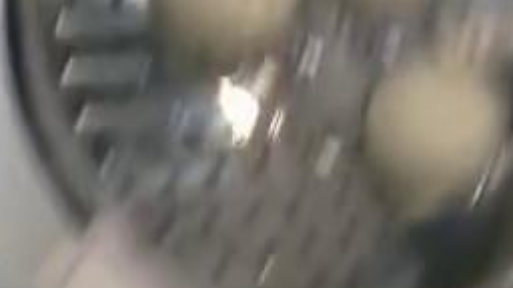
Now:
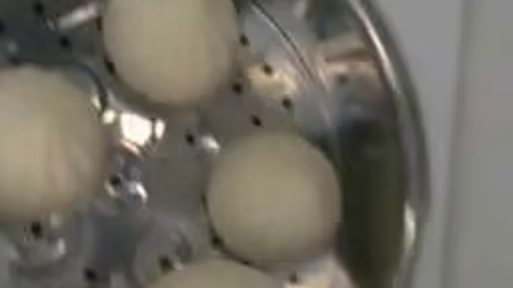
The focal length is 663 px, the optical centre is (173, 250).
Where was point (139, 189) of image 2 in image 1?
[310, 72]
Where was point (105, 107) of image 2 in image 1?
out of view
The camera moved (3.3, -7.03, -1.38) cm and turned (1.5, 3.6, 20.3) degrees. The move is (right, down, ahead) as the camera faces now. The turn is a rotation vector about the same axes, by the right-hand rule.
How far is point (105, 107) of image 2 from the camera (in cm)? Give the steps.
Match in image 1: out of view, so can't triangulate
Estimated depth ≈ 36.3 cm
